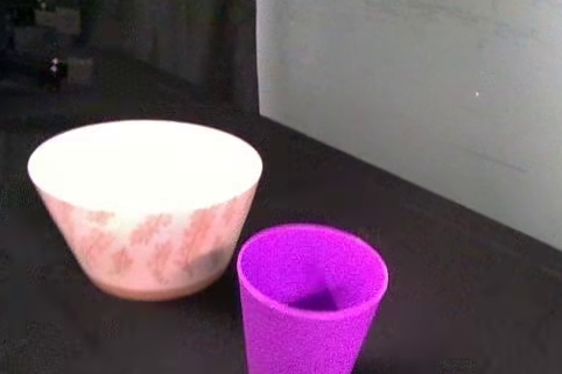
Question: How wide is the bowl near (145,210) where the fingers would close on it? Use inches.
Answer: Measured across, the bowl near (145,210) comes to 4.2 inches.

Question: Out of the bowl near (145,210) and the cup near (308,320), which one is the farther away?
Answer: Looking at the bowl near (145,210) and the cup near (308,320), the one further back is the bowl.

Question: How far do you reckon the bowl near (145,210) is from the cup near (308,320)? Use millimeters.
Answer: The cup near (308,320) lies at a distance from the bowl near (145,210) of about 110 millimeters.

